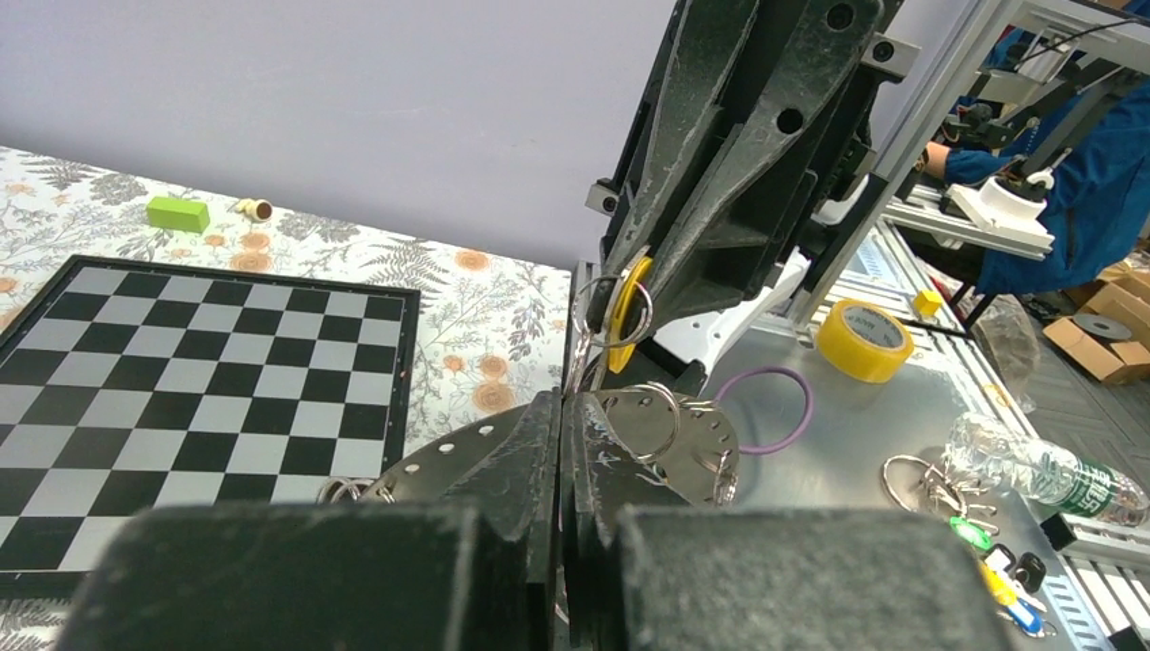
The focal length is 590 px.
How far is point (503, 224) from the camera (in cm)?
72.9
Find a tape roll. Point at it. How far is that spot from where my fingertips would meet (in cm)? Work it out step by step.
Where the fingertips would meet: at (569, 405), depth ≈ 14.9 cm
Tape roll: at (864, 342), depth ≈ 69.5 cm
Forward = object depth - fingertip depth = 69.5 - 14.9 = 54.6 cm
Right of the fingertips ≈ 34.6 cm
Down from the fingertips ≈ -0.6 cm
Distance = √(forward² + right² + down²) = √(54.6² + 34.6² + (-0.6)²) = 64.6 cm
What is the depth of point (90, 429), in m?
0.419
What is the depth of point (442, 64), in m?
0.609
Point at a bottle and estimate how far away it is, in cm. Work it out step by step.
Location: (992, 453)
Edge pixels: (1041, 501), (1057, 446)
Apparent size = √((1057 - 1041)² + (501 - 446)²) = 57 px
Real size ≈ 6.2 cm
Depth = focal length · real size / apparent size = 590 · 6.2 / 57 = 64.2 cm
